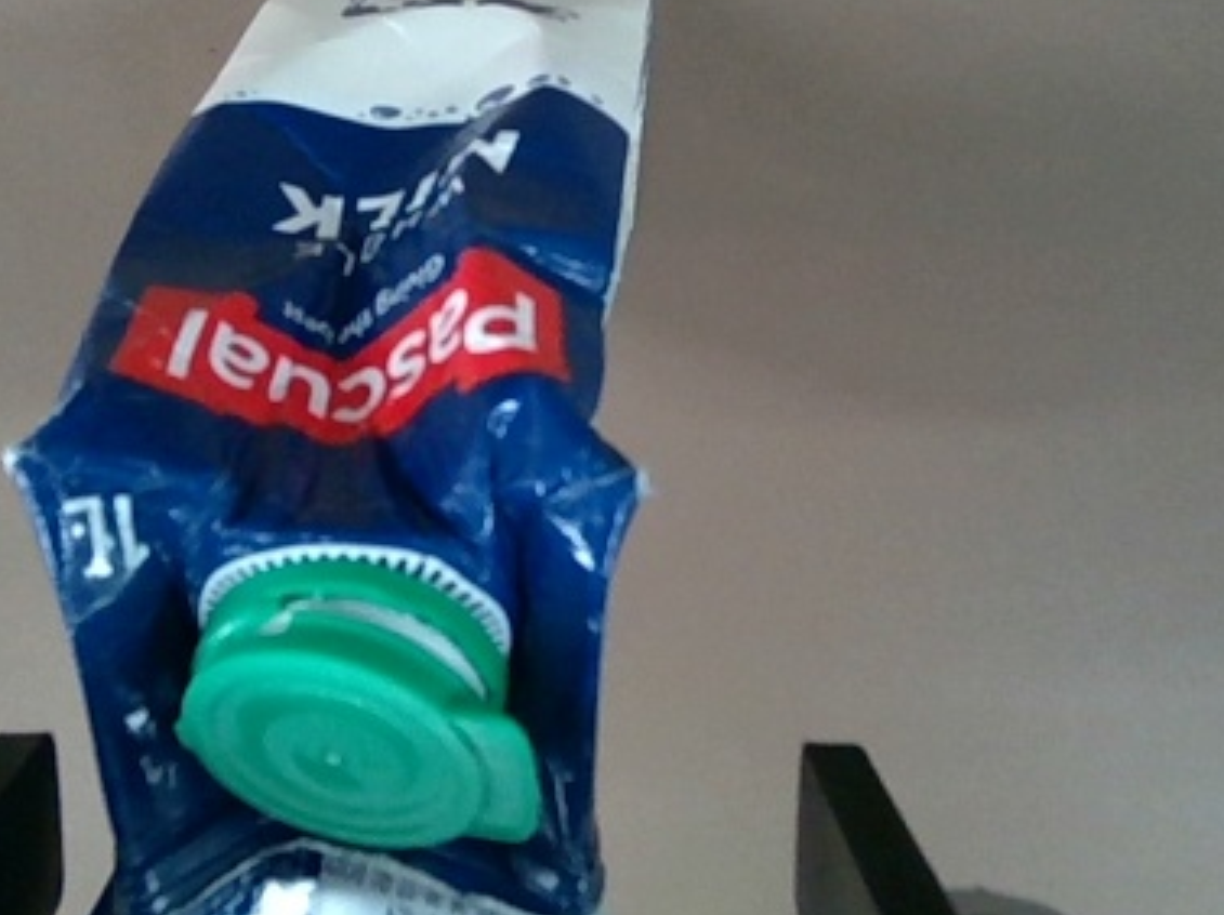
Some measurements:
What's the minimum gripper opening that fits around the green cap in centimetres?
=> 3.0 cm
